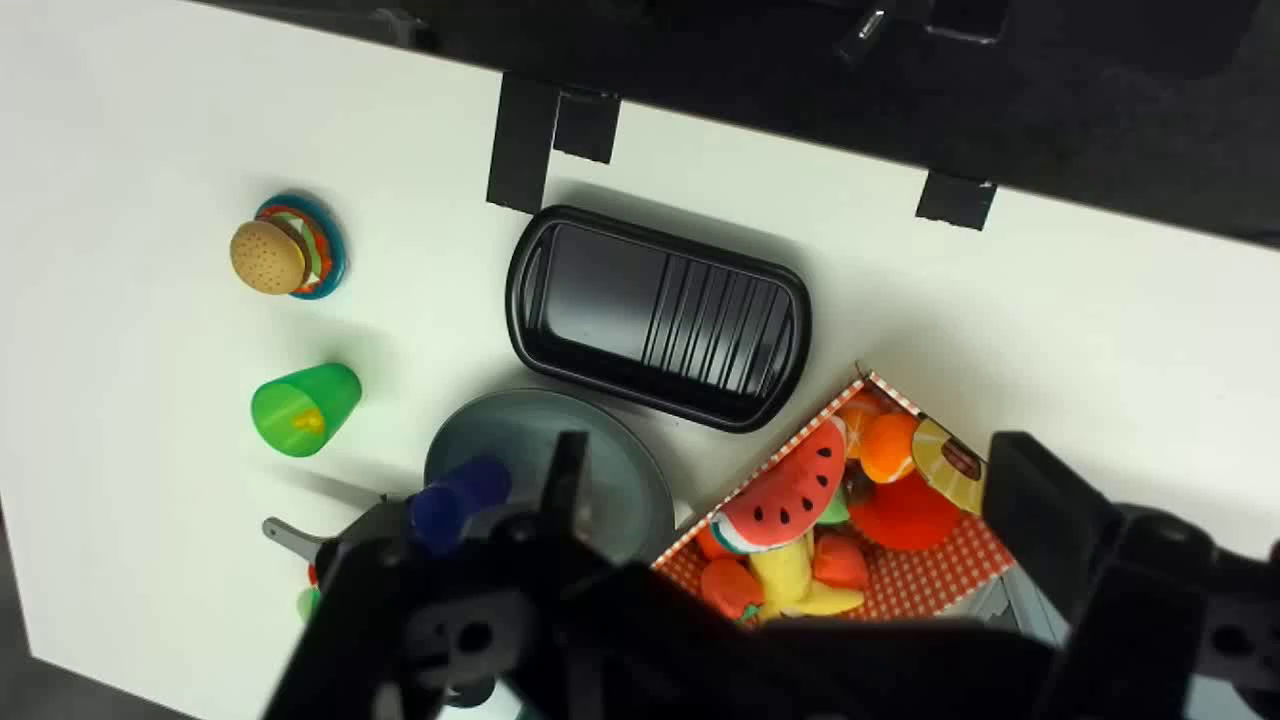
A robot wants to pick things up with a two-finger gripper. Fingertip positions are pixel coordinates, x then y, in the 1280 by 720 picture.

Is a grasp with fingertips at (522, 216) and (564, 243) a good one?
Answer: Yes

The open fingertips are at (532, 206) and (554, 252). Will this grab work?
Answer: No

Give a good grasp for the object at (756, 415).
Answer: [[656, 270], [668, 200]]

